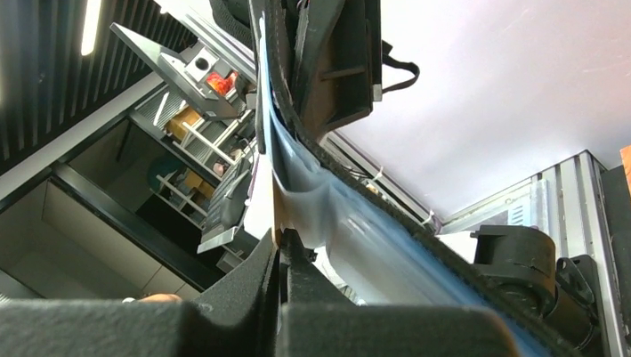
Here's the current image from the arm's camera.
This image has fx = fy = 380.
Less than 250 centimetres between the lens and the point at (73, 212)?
no
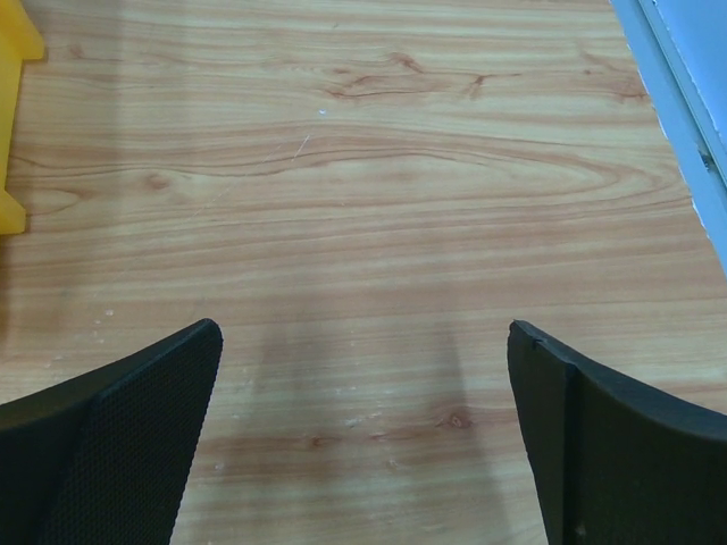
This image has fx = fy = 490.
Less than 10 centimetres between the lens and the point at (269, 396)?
no
